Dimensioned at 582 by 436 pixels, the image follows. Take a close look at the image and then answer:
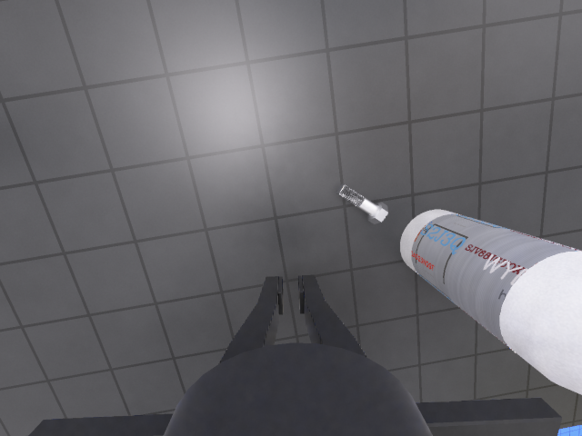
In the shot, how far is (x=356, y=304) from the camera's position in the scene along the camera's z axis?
179 mm

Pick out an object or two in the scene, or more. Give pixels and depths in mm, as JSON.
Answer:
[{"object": "bottle", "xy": [506, 286], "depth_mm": 93}, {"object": "bolt", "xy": [364, 204], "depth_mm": 152}]

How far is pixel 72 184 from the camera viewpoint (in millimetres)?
149

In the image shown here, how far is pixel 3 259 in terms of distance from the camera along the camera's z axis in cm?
15.7

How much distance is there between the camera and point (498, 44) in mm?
145

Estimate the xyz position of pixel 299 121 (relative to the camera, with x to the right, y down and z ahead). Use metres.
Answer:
(0.005, -0.058, 0.148)

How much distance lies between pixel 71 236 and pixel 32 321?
70mm

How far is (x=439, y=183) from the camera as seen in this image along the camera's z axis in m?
0.162

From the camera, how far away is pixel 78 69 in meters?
0.135

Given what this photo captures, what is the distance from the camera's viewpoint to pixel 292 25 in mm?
136

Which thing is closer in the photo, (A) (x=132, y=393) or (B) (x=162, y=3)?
(B) (x=162, y=3)

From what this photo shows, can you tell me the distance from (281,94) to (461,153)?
4.75 inches

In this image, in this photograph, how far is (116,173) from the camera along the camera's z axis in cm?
14.9

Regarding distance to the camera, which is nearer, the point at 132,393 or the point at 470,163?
the point at 470,163

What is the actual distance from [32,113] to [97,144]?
0.037m

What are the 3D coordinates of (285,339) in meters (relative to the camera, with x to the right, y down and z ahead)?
(-0.004, 0.090, 0.183)

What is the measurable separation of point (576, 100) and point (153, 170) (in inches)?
10.55
